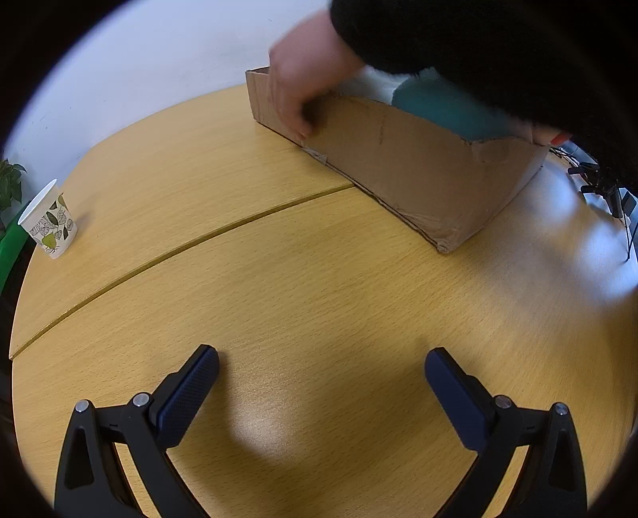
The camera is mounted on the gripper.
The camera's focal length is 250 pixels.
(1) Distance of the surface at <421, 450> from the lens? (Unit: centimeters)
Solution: about 9.0 cm
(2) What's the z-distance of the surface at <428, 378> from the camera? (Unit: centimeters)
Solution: about 10.1 cm
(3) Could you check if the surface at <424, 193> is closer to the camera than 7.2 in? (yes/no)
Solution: yes
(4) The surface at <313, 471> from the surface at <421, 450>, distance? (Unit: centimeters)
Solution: about 5.3 cm
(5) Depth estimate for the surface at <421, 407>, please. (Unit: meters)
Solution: about 0.102 m
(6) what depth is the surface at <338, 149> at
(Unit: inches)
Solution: about 7.4 in
